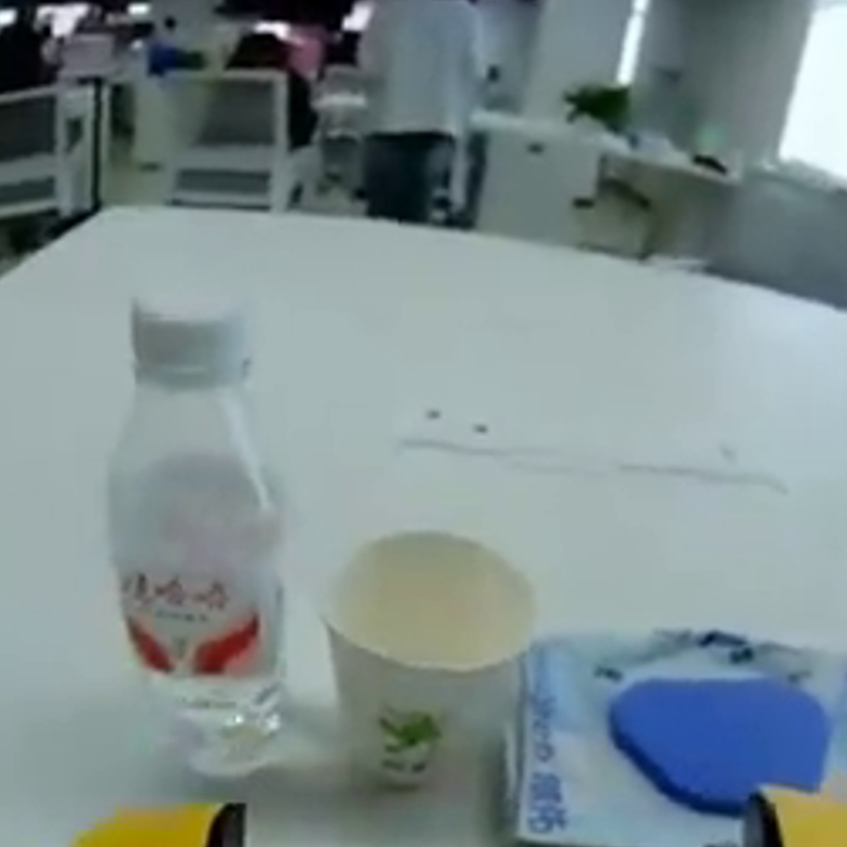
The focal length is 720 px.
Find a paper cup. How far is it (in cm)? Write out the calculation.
Location: (433, 612)
Edge pixels: (428, 534), (428, 774)
Span in the image = 774 − 534 = 240 px
True span ≈ 8.8 cm
Distance = focal length × true span ÷ span in the image = 720 × 8.8 ÷ 240 = 26.4 cm
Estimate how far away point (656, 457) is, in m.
0.511
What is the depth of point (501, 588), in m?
0.249
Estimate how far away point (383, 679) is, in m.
0.216
